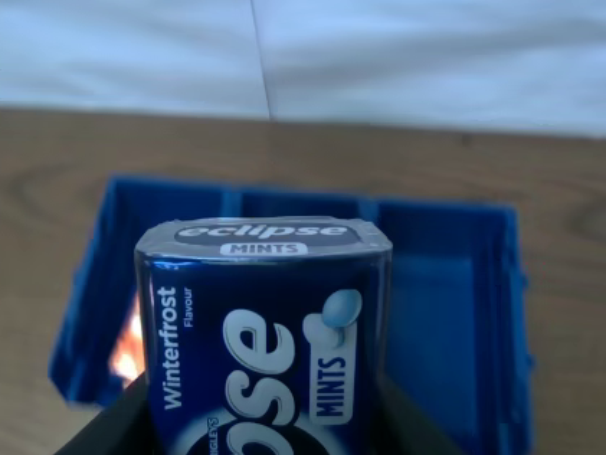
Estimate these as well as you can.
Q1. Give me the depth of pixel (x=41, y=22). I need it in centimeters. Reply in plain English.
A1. It's about 38.8 cm away.

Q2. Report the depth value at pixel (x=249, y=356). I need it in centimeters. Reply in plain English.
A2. Looks like 7.0 cm.

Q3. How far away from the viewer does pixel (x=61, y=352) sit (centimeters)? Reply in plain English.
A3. 30.2 cm, roughly.

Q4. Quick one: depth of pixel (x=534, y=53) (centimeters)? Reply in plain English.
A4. That's 36.1 cm.

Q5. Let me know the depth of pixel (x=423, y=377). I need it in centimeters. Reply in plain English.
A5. Close to 36.0 cm.

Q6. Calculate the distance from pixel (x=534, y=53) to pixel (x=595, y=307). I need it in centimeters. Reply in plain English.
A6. I get 20.3 cm.

